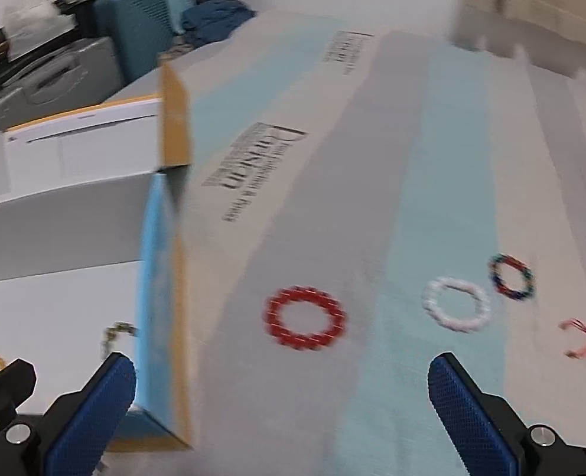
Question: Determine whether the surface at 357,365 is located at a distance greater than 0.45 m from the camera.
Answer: No

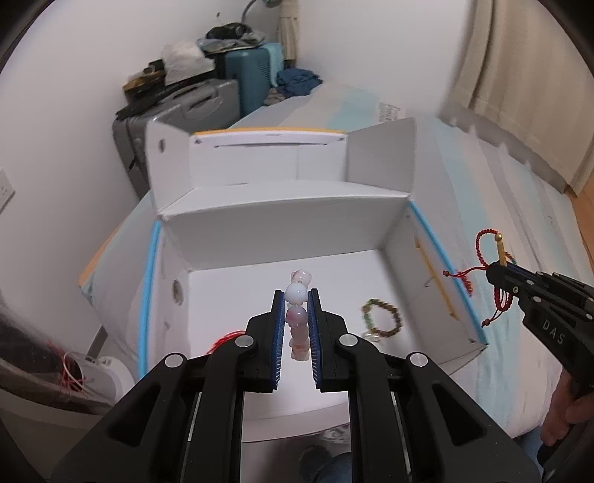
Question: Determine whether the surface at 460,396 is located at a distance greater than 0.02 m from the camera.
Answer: Yes

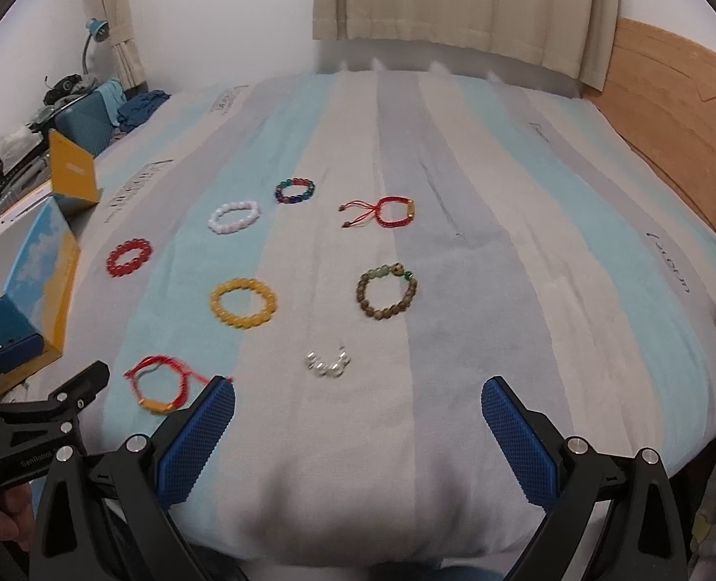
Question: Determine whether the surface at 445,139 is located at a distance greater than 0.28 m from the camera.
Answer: Yes

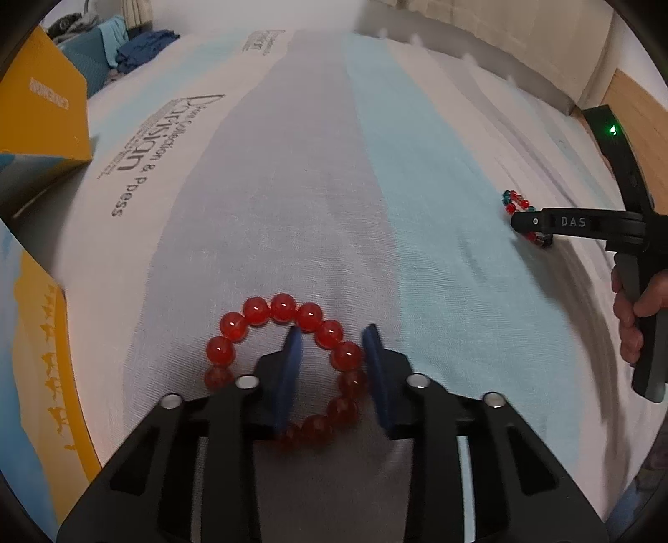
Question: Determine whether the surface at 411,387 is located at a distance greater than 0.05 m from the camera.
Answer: Yes

